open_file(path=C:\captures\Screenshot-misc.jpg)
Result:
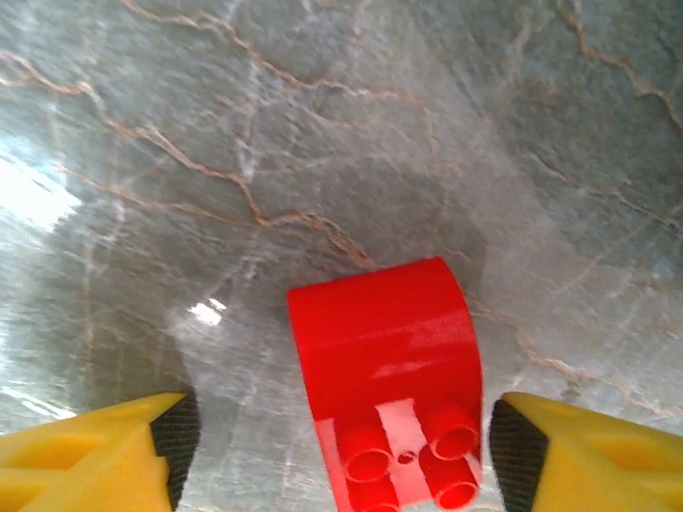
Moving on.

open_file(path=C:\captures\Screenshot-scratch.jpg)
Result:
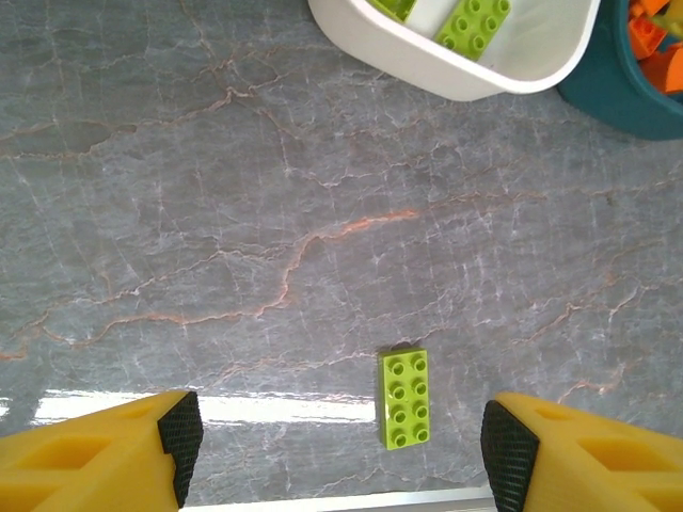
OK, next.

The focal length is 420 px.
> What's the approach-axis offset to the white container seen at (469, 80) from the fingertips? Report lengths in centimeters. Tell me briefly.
Still 17.5 cm.
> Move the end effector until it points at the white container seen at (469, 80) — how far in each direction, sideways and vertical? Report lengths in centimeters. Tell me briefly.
6.8 cm right and 6.0 cm up to line up with the white container seen at (469, 80).
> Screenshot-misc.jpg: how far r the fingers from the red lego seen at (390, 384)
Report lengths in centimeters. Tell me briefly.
Roughly 2.6 cm.
